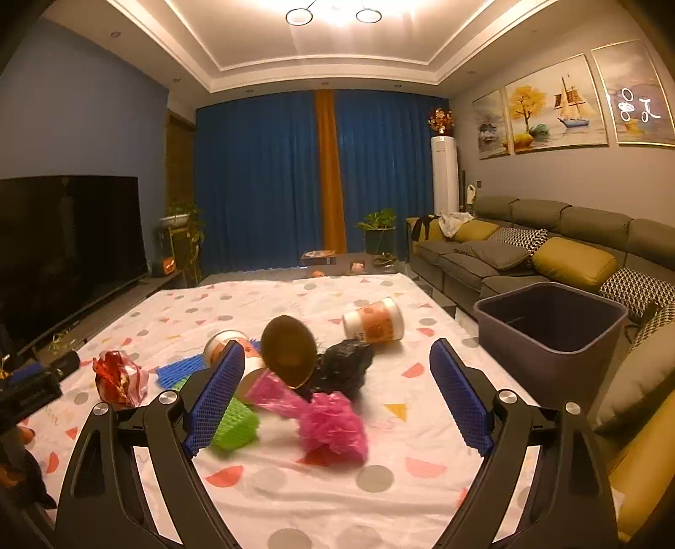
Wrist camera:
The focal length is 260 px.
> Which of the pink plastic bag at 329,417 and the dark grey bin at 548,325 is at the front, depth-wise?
The pink plastic bag.
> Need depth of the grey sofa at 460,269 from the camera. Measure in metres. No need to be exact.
Roughly 1.8 meters.
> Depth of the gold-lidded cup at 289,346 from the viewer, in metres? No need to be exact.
Roughly 0.3 meters.
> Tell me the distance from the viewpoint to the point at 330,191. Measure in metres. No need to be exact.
Roughly 3.3 meters.
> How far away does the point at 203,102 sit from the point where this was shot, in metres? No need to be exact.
Roughly 2.7 meters.
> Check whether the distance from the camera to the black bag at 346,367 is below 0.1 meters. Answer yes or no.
No.
